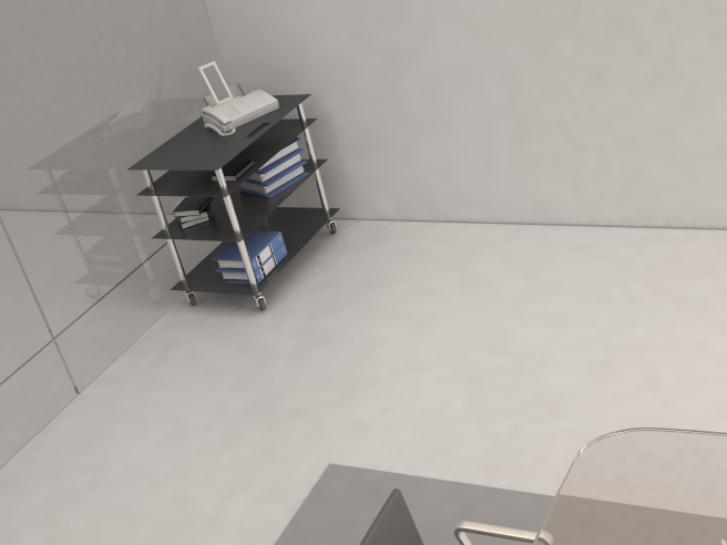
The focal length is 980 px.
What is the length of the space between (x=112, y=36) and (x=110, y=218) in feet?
3.01

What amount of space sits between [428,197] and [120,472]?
2403mm

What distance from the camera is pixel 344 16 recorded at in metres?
5.36

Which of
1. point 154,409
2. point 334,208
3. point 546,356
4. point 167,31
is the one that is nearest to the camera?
point 546,356

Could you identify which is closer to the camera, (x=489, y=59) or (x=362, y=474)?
(x=362, y=474)

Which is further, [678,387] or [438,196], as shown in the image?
[438,196]

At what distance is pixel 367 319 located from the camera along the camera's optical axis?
4.99 m

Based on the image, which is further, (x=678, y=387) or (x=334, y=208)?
(x=334, y=208)

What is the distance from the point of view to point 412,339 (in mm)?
4745

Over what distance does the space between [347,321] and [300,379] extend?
493 mm

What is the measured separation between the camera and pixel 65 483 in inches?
171

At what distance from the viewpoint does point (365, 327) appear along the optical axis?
4933 millimetres

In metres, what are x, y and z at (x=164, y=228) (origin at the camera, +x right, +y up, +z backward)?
(-1.05, 0.23, -5.29)

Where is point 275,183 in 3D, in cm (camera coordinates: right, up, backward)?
(-48, 49, -548)

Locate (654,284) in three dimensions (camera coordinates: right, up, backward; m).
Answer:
(1.42, -0.06, -4.71)

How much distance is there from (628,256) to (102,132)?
274cm

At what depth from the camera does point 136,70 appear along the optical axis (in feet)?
17.1

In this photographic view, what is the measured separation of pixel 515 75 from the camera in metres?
5.10

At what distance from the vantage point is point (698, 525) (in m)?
2.39

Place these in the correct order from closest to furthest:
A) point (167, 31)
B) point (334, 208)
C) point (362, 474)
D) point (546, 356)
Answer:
point (362, 474) → point (546, 356) → point (167, 31) → point (334, 208)

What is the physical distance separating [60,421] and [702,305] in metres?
3.08

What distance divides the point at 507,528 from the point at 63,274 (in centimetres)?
294

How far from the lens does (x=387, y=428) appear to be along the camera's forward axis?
4184 millimetres
